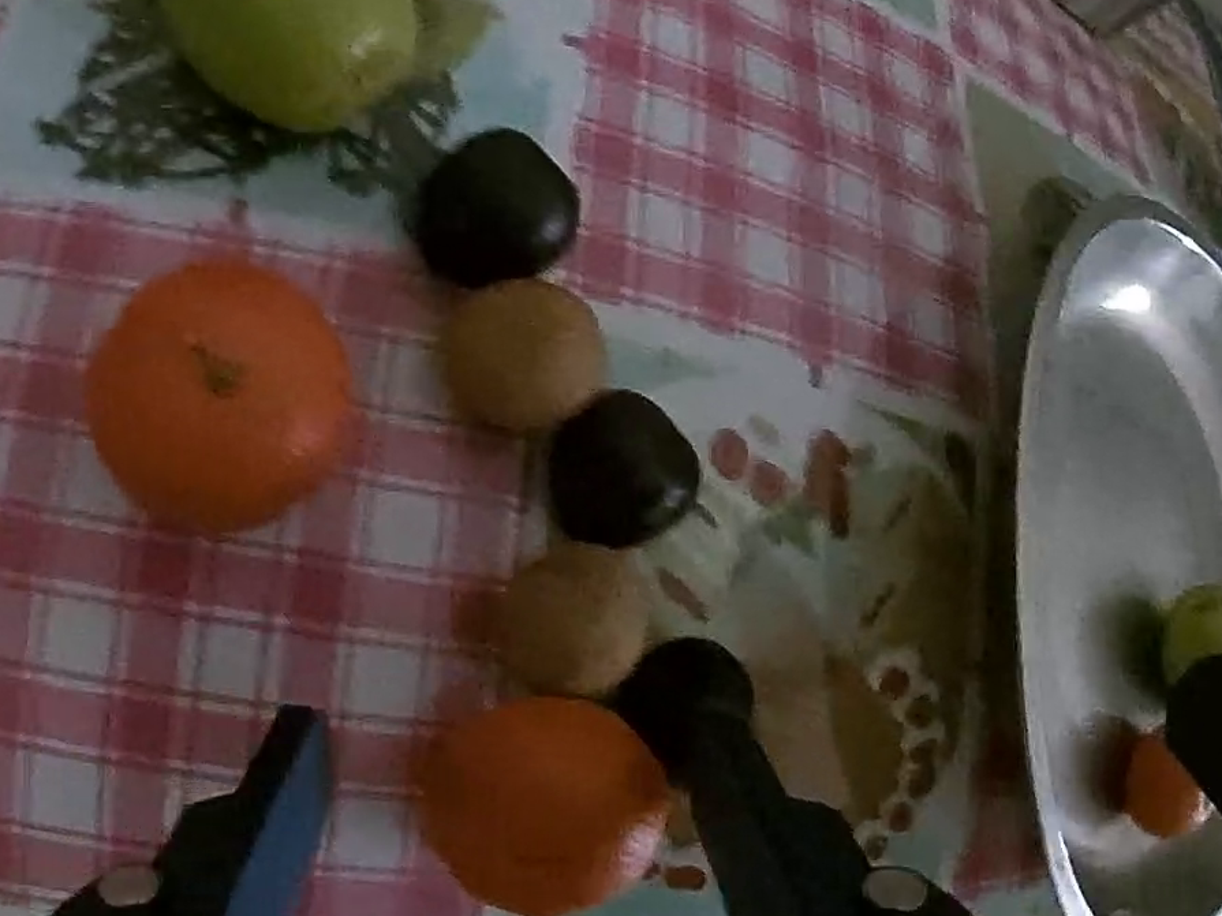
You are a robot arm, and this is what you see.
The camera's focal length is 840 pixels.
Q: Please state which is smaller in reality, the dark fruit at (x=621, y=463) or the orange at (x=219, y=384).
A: the dark fruit
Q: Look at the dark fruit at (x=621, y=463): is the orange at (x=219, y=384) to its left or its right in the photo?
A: left
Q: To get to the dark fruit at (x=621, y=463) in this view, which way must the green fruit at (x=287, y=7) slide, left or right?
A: right
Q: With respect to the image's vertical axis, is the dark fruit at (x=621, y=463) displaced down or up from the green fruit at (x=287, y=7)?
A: down
